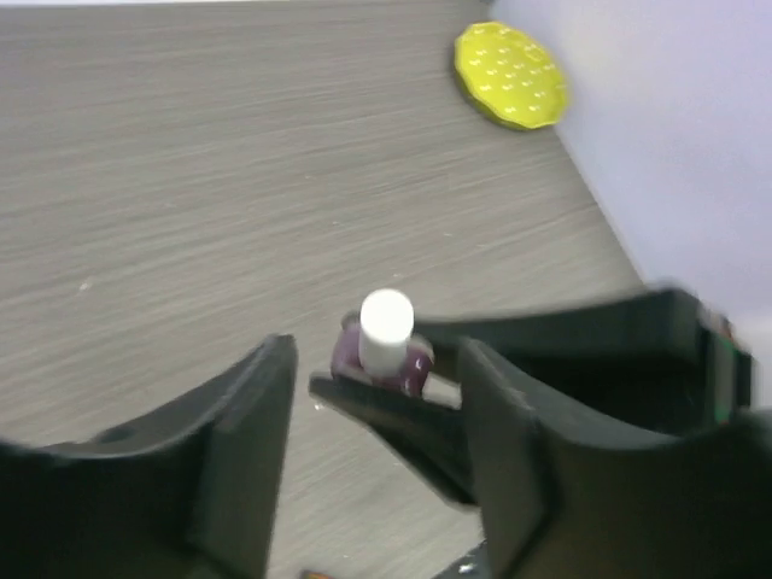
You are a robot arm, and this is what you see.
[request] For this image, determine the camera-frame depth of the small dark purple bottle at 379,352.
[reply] Seen from the camera, the small dark purple bottle at 379,352 lies at a depth of 14.7 centimetres.
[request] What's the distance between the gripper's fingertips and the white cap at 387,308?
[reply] Distance from the fingertips to the white cap at 387,308: 1.8 centimetres.
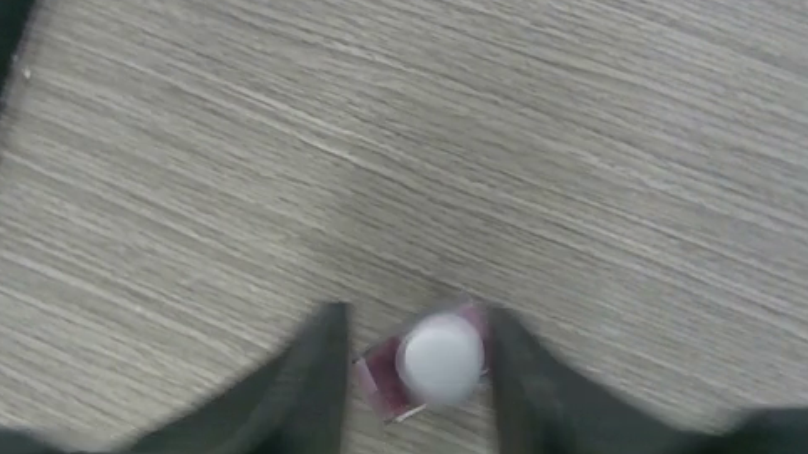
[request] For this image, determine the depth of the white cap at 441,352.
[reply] Seen from the camera, the white cap at 441,352 lies at a depth of 13.9 centimetres.
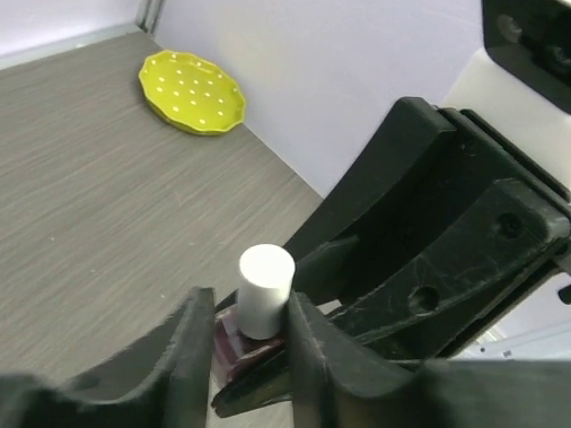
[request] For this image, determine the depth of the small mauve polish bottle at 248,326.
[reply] Seen from the camera, the small mauve polish bottle at 248,326 lies at a depth of 14.2 centimetres.
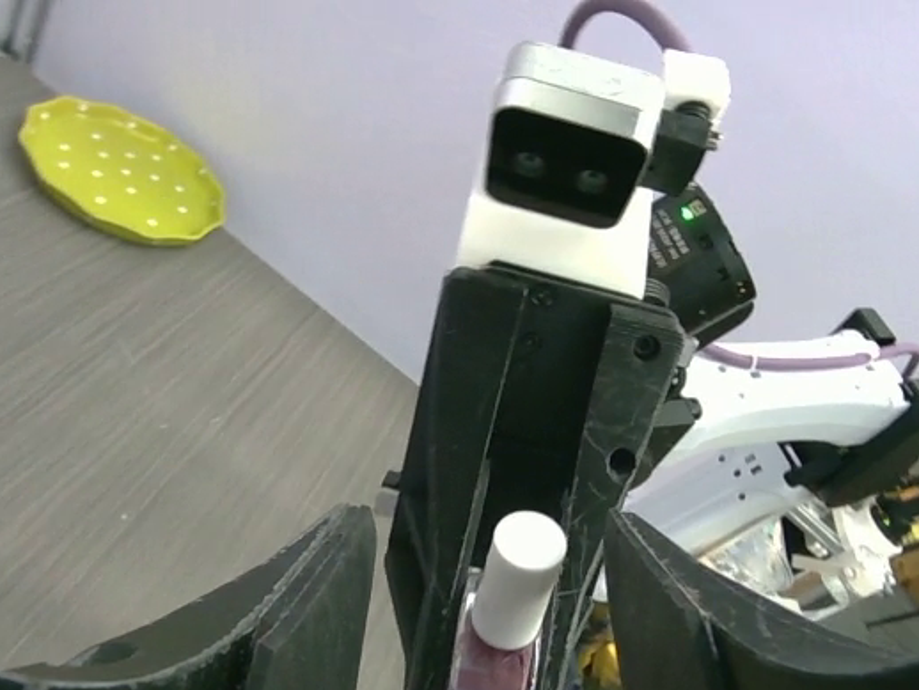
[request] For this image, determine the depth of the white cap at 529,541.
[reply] Seen from the camera, the white cap at 529,541 lies at a depth of 14.4 centimetres.
